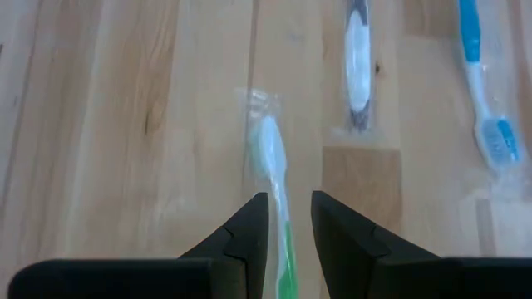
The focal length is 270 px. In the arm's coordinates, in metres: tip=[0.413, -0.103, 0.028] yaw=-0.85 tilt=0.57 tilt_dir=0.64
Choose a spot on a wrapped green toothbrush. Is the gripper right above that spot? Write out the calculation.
Wrapped green toothbrush: at (273, 166)
Spot straight below the gripper: (283, 201)
Offset right in the picture ≈ -0.005 m
Offset up in the picture ≈ 0.019 m
Picture right, in the arm's axes = (cos(yaw), sin(yaw)) = (cos(-0.85), sin(-0.85)) = (0.660, -0.751)
Picture up, in the arm's axes = (-sin(yaw), cos(yaw)) = (0.751, 0.660)
Move = offset right × picture right + offset up × picture up = -0.005 × (0.660, -0.751) + 0.019 × (0.751, 0.660) = (0.011, 0.016) m
New position = tip + move = (0.413, -0.103) + (0.011, 0.016) = (0.424, -0.087) m
Distance to move = √(0.011² + 0.016²) = 0.019 m
Lined up (within 0.02 m)? 0.019 < 0.02, so yes
